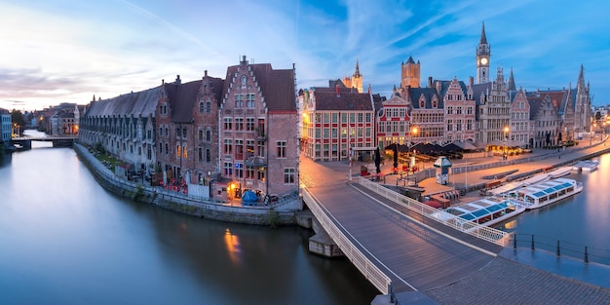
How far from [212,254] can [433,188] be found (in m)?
19.8

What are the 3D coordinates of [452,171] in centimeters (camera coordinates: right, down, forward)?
(1490, 197, 4066)

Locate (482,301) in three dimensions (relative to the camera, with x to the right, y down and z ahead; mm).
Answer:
(5510, 4619, 12484)

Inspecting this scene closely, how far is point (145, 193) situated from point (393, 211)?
905 inches

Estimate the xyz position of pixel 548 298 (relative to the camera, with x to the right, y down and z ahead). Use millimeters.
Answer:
(7335, 4410, 12156)

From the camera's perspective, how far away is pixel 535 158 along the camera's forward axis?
5309 cm

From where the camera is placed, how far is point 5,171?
55031 millimetres

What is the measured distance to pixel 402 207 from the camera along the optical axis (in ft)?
78.2

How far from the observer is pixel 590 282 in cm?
1259

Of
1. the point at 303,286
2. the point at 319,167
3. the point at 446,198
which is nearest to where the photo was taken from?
the point at 303,286

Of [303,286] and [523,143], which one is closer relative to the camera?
[303,286]

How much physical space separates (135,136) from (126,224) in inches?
858

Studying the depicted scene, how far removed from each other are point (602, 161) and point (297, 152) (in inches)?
2108

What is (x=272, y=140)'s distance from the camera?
31.9 m

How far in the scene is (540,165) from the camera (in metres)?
48.7

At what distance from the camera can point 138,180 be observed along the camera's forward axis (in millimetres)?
41062

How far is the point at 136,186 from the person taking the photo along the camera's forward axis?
36.7m

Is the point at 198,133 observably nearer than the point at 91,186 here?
Yes

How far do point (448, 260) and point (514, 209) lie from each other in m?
18.6

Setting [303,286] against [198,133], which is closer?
[303,286]

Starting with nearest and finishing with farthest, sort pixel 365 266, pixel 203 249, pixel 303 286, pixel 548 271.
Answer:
pixel 548 271 → pixel 365 266 → pixel 303 286 → pixel 203 249

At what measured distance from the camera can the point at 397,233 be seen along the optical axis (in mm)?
19172

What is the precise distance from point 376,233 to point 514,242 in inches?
234
